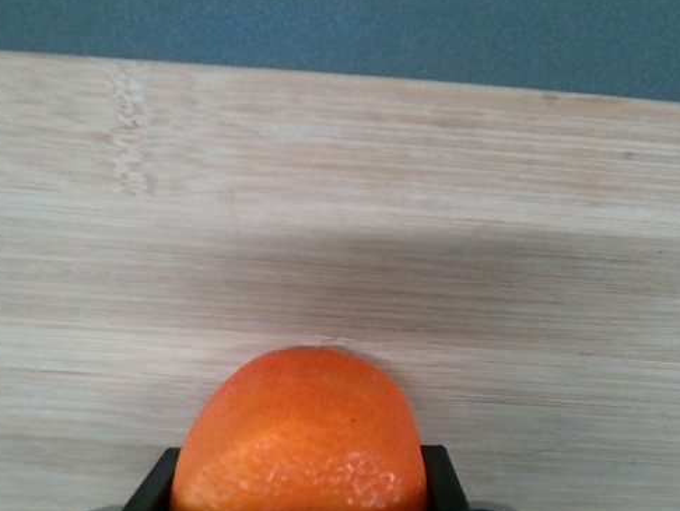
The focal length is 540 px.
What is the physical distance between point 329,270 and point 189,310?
0.044m

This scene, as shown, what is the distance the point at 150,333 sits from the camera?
0.534 ft

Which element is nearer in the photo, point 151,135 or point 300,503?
point 300,503

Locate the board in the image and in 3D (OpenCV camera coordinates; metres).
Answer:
(337, 227), at (-0.001, -0.008, 0.154)

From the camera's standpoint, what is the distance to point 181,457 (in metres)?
0.130

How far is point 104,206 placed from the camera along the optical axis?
0.504ft

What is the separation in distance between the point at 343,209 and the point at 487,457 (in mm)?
93

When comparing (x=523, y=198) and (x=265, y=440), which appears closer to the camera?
(x=265, y=440)

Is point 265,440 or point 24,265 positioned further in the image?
point 24,265

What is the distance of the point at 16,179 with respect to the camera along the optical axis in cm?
15.2

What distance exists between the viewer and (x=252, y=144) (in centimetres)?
14.9

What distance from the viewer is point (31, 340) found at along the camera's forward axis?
0.164 meters

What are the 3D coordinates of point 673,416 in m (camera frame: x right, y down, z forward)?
(0.106, 0.051, 0.168)

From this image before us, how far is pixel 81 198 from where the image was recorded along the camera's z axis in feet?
0.503

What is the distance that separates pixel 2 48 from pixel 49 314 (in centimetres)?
7.6

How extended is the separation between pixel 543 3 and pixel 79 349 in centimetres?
16.8

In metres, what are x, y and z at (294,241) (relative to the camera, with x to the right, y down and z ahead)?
(-0.013, -0.004, 0.155)

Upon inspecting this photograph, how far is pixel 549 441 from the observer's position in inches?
6.71

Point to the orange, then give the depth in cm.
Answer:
(298, 466), 11.6 cm
